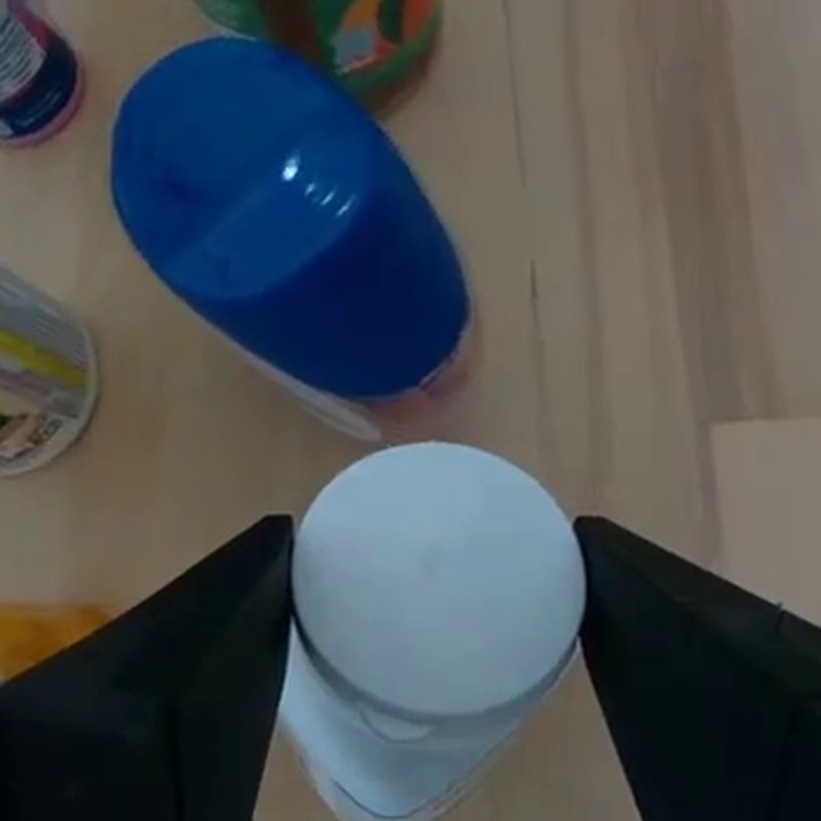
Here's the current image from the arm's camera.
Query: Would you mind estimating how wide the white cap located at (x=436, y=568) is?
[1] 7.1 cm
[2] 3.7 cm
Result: 2
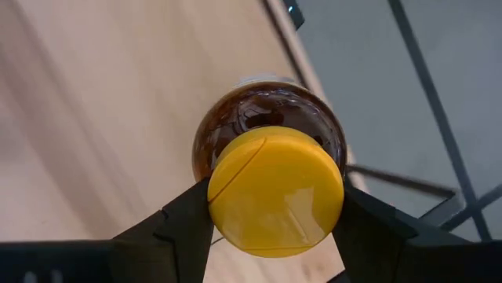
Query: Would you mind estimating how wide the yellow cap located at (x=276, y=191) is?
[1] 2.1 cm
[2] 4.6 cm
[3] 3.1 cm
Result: 2
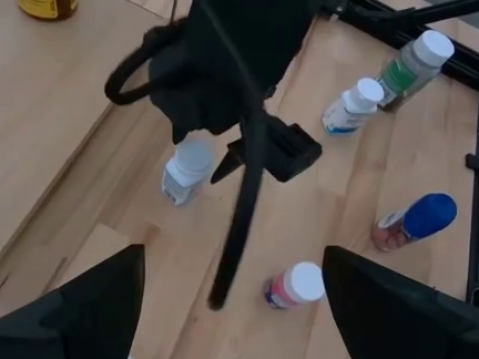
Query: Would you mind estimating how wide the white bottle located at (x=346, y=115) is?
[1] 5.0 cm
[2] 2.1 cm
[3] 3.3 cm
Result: 1
